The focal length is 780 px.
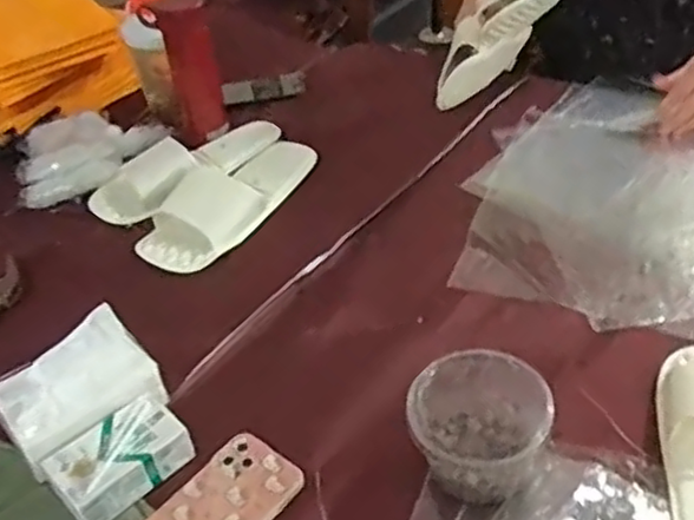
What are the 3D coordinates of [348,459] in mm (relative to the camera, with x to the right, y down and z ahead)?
(2, 171, 671)

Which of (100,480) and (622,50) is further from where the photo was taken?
(622,50)

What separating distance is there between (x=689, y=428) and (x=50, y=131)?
849 mm

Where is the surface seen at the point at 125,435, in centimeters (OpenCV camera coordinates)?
(-18.9, 15.0, 67.6)

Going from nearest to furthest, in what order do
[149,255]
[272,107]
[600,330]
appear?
1. [600,330]
2. [149,255]
3. [272,107]

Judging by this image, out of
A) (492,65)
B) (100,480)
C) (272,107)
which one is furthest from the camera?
(272,107)

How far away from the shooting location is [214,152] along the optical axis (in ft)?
3.43

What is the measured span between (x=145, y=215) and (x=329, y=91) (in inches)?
13.58

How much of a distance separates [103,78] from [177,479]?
69.1 centimetres

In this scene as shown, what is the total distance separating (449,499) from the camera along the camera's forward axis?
641mm

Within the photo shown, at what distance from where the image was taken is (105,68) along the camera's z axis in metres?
1.15

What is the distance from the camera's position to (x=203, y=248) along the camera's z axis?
897 millimetres

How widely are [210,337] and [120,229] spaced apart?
250 millimetres

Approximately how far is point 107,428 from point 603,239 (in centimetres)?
52.7

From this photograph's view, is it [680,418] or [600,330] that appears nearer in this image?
[680,418]

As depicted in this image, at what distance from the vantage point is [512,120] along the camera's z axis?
3.402 feet

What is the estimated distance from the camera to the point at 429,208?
0.92 m

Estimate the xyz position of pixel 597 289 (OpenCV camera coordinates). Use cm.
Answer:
(25.6, 3.0, 78.3)

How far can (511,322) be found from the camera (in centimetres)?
75.7

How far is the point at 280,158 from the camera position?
1.01 meters

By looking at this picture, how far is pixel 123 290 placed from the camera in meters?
0.88

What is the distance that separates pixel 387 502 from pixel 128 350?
272mm
